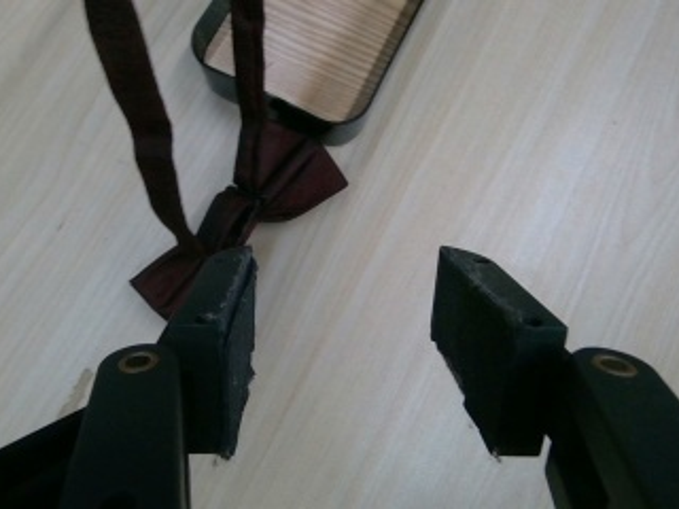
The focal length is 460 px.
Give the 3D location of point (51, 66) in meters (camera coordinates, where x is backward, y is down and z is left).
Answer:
(-0.250, -0.107, 0.164)

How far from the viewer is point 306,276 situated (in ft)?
0.80

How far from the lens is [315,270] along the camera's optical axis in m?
0.24

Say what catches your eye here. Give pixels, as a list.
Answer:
- dark bow tie (245, 217)

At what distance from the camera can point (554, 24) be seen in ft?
0.91

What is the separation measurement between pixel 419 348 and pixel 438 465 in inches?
2.29

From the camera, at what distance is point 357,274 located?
0.25 m

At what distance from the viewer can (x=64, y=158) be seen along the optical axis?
242 millimetres

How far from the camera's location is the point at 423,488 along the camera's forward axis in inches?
9.14

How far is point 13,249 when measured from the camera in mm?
233

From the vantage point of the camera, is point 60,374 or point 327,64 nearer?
point 60,374

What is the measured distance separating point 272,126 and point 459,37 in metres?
0.12

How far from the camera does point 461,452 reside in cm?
23.6

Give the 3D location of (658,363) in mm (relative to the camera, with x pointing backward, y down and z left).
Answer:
(-252, 57, -166)

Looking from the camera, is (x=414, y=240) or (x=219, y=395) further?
(x=414, y=240)

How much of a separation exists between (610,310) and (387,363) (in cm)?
12.3

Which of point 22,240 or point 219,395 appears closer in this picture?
point 219,395

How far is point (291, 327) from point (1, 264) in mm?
159
